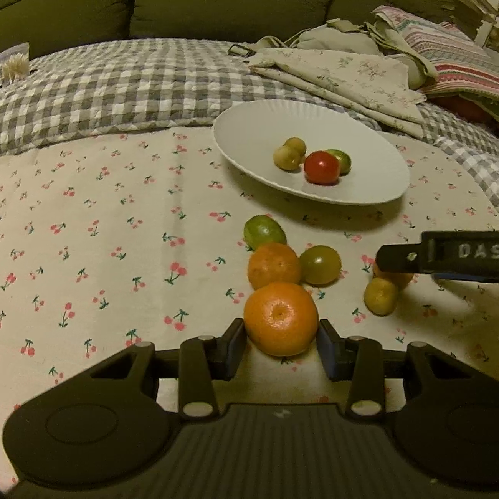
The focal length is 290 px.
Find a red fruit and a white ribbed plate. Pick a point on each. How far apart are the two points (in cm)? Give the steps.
Red fruit: at (320, 167), depth ≈ 26.8 cm
White ribbed plate: at (248, 130), depth ≈ 29.7 cm
Difference in the image plane ≈ 9.3 cm
Depth difference = 29.7 - 26.8 = 2.9 cm
Straight-line distance = sqrt(difference in the image plane^2 + depth difference^2) = sqrt(9.3^2 + 2.9^2) = 9.7 cm
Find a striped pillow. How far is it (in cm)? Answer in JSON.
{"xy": [465, 68], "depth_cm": 44.6}
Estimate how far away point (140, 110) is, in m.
0.288
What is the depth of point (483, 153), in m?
0.380
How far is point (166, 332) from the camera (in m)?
0.165
